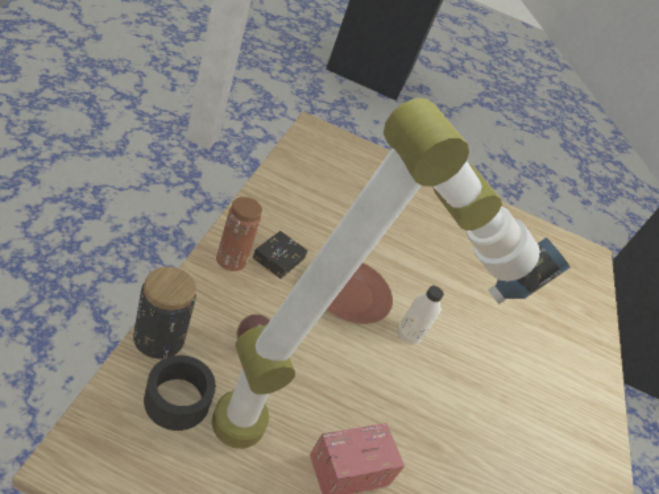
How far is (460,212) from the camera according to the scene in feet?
2.678

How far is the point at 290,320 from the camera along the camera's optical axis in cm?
78.9

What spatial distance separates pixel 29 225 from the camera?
193.2 cm

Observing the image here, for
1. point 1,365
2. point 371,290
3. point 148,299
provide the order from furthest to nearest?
1. point 1,365
2. point 371,290
3. point 148,299

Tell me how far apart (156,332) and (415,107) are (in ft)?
1.819

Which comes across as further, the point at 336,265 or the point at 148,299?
the point at 148,299

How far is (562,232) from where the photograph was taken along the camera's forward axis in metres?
1.673

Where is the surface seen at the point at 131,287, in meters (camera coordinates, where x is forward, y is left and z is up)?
(1.888, 0.608, -0.125)

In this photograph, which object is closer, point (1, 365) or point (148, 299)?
point (148, 299)

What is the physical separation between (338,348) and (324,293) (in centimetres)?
41.5

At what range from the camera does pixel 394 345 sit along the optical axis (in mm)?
1199

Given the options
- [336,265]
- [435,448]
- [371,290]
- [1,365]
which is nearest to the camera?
[336,265]

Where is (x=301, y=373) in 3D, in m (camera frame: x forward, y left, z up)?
(1.085, 0.050, -0.220)

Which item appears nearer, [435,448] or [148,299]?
[148,299]

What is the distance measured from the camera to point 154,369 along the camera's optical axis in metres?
0.945

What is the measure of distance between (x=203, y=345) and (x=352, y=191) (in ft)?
1.994

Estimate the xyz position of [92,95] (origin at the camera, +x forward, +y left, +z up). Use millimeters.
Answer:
(2512, 979, 627)

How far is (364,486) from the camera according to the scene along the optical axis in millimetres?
953

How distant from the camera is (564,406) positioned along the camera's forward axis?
1227 mm

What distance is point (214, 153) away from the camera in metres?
2.489

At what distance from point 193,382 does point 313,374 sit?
21.2 centimetres

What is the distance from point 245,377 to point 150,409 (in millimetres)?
171

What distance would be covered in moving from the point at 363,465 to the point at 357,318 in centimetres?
33.5
